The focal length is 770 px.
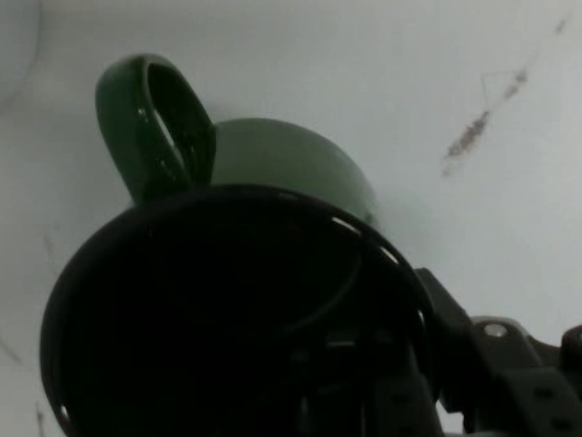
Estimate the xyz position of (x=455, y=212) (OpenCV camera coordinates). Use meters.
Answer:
(0.065, -0.002, 0.304)

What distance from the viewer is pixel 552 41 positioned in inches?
11.42

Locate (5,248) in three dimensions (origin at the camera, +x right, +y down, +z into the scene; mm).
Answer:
(-120, 13, 324)

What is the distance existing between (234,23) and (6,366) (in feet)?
0.576

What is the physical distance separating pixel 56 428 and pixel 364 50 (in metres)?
0.208

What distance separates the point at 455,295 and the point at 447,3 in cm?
11.3

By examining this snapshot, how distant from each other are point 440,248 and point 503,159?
4.2 cm

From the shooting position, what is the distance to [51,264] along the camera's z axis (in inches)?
12.73

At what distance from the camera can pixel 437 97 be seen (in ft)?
0.975

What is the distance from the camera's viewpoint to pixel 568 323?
0.307 metres

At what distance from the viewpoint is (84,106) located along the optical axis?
311 millimetres

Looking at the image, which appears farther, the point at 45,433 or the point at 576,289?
the point at 45,433

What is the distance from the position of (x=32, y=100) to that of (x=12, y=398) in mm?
129

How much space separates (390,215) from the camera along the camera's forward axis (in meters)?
0.306

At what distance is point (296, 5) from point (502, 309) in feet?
0.473

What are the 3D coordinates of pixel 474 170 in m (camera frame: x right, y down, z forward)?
(0.071, -0.019, 0.301)

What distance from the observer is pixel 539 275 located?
30.5 centimetres

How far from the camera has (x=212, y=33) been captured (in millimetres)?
301

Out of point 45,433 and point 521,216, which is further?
point 45,433

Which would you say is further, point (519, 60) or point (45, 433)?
point (45, 433)

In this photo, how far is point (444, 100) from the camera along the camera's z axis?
297 mm
